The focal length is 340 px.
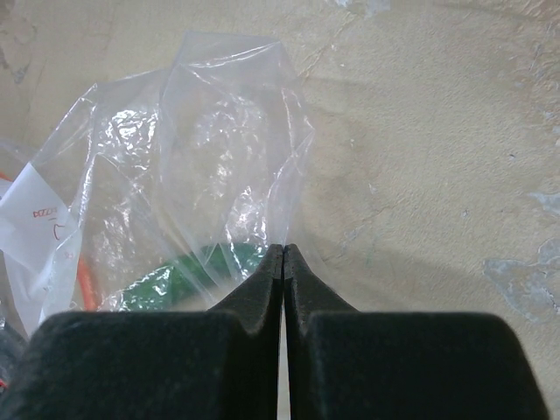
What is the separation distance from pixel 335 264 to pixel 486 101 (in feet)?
0.359

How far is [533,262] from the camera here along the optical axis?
152mm

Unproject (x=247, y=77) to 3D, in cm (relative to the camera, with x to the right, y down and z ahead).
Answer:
(-2.3, -8.3, 20.7)

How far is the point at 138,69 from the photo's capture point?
25.0 cm

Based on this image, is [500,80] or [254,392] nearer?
[254,392]

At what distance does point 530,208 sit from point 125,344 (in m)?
0.173

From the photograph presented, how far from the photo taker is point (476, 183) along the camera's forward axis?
0.160 m

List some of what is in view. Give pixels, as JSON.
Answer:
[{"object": "film", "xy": [189, 274]}]

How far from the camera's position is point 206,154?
0.224 m

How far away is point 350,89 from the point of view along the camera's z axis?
18.4 centimetres

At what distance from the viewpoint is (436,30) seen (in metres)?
0.163

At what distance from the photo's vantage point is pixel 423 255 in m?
0.173

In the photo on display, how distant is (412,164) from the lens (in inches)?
6.78

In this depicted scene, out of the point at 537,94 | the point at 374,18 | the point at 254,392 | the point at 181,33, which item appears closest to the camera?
the point at 254,392

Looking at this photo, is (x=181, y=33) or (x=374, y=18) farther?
(x=181, y=33)

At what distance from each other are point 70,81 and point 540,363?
371mm

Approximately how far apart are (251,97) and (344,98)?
2.23 inches

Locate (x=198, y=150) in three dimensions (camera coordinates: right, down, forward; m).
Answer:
(-0.058, -0.043, 0.227)
